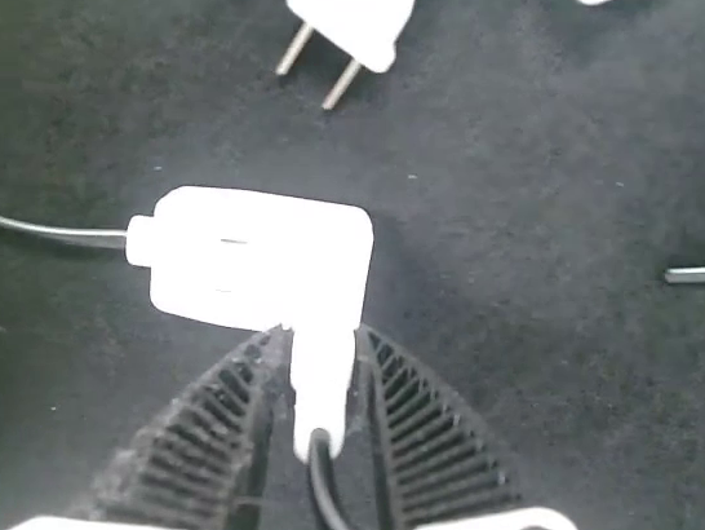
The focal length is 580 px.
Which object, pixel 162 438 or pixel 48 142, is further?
pixel 48 142

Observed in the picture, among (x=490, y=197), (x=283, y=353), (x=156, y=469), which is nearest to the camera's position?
(x=156, y=469)

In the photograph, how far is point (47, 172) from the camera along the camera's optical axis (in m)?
0.14

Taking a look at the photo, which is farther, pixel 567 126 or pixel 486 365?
pixel 486 365

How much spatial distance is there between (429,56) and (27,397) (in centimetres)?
13.3

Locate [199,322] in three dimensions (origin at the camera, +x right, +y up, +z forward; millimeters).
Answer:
(-39, -15, 148)

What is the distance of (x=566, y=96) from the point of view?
5.11 inches

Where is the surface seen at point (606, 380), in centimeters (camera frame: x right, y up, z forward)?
(6.6, -3.0, 15.4)

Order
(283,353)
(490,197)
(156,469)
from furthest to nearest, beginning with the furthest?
(490,197) > (283,353) > (156,469)

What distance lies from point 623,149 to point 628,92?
0.040 ft

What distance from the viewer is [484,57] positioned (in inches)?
5.00

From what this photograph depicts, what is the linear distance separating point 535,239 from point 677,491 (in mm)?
89

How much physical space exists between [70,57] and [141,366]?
0.07 m

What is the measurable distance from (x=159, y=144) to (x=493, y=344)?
0.10 m

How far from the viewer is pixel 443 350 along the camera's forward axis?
15.1 cm

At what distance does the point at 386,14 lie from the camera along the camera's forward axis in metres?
0.11

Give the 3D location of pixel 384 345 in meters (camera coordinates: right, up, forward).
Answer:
(0.007, -0.017, 0.120)

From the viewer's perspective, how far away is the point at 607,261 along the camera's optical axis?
0.470 feet

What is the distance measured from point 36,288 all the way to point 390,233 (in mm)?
88

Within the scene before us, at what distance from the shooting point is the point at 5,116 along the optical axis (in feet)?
0.43

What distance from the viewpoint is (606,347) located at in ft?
0.49

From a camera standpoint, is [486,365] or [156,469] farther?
[486,365]

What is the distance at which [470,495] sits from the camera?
0.08 m
